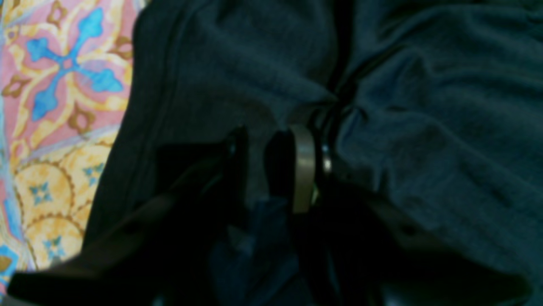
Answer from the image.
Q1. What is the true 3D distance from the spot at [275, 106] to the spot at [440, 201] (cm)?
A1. approximately 9.5 centimetres

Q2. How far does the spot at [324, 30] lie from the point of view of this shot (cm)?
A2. approximately 11.4 centimetres

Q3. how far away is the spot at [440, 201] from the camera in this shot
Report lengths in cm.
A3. approximately 11.5 centimetres

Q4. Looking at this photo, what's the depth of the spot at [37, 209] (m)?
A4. approximately 0.115 metres

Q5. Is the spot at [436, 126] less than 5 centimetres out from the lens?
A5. no

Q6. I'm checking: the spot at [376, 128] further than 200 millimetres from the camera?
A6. no

